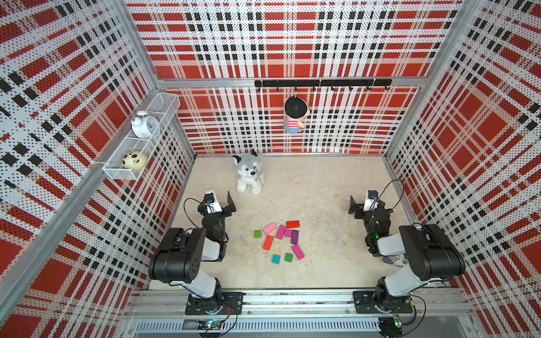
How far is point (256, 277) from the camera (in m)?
0.812
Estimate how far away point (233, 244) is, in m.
0.903
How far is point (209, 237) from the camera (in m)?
0.699
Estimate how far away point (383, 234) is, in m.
0.735
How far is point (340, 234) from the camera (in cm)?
93.3
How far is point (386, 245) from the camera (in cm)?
65.3
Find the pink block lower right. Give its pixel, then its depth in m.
(297, 249), 0.877 m
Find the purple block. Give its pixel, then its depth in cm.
(294, 238), 91.3 cm
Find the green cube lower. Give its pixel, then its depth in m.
(288, 257), 0.857 m
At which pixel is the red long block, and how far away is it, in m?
(269, 240), 0.899 m
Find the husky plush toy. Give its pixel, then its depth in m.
(251, 175), 0.946 m
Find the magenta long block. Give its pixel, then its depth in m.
(281, 231), 0.937 m
